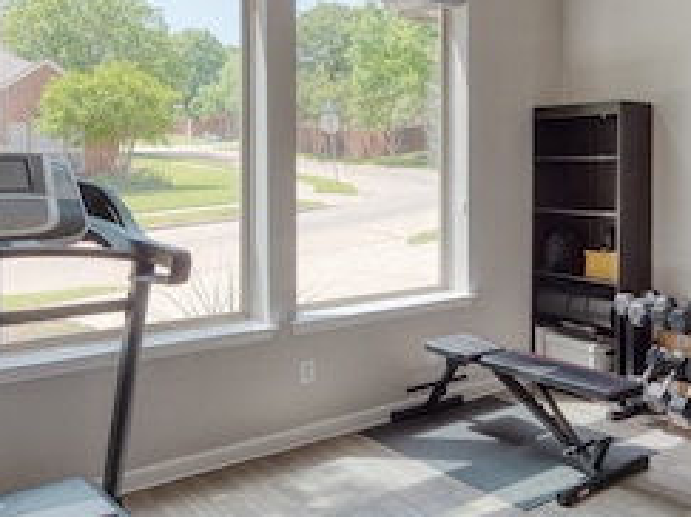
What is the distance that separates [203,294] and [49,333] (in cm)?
69

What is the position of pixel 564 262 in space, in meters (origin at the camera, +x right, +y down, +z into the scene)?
(1.45, 0.03, 4.96)

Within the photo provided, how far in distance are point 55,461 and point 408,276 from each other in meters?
2.12

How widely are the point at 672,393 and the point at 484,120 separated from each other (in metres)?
1.99

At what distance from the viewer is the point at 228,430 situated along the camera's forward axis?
3.94m

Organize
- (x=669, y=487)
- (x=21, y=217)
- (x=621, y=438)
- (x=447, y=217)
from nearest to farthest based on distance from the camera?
(x=21, y=217), (x=669, y=487), (x=621, y=438), (x=447, y=217)

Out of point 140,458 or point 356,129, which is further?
point 356,129

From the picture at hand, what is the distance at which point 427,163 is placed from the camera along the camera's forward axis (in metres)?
4.84

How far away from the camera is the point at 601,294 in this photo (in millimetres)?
4696

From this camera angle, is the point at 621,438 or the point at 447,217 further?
the point at 447,217

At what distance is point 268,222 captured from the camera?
403cm

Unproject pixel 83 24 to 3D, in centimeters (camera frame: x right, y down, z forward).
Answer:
(-107, -100, 371)

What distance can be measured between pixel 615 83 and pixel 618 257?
1134 mm

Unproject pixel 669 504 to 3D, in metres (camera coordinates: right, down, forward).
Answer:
(1.37, 1.04, 3.09)

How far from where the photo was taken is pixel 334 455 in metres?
3.93

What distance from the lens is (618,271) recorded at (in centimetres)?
450

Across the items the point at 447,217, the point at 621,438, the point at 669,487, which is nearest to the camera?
the point at 669,487

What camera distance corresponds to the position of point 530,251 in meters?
5.04

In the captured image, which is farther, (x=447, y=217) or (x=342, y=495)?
(x=447, y=217)

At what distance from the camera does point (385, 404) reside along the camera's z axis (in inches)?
174

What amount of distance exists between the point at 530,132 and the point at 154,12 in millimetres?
2360

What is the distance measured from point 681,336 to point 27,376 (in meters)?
3.12

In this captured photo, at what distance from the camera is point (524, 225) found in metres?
5.00
